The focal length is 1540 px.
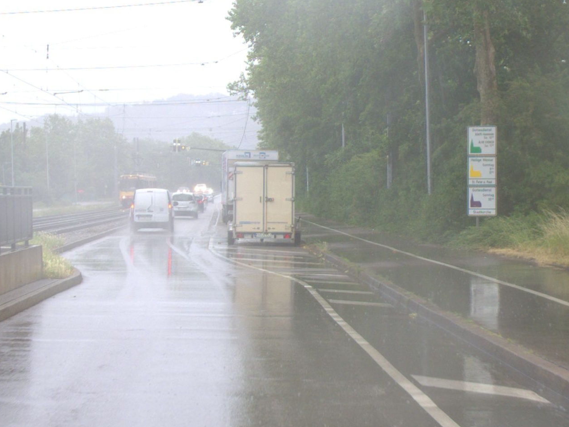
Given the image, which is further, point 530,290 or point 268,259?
point 268,259

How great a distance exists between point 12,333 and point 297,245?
31.5m

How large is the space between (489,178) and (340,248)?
452 cm

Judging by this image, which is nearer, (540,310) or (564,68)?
(540,310)

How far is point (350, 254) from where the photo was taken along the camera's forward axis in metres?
37.5

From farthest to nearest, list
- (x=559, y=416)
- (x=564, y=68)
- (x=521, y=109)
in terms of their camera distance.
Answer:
(x=564, y=68) > (x=521, y=109) > (x=559, y=416)

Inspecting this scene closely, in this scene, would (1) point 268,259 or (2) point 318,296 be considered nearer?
(2) point 318,296

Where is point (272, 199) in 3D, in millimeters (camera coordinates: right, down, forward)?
(-359, -442, 48059)

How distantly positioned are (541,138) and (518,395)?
6.44 meters

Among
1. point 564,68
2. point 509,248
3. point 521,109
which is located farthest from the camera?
point 564,68

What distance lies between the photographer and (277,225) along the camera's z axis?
4810 centimetres

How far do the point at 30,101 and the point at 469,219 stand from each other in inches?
583

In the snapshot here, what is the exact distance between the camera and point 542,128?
39.9 metres

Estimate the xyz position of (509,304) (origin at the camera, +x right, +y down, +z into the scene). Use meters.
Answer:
(5.71, 2.30, 39.30)

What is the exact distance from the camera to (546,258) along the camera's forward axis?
31.4m

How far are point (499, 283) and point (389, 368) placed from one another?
3.50m

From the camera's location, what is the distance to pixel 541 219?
1488 inches

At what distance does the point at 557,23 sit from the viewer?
149ft

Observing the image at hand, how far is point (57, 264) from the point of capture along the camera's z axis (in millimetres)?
25816

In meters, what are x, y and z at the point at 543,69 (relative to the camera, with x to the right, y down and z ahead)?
(7.53, -4.17, 45.25)

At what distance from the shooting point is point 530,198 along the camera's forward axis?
39.2 m

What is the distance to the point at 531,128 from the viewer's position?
129 feet

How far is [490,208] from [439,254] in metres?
1.72
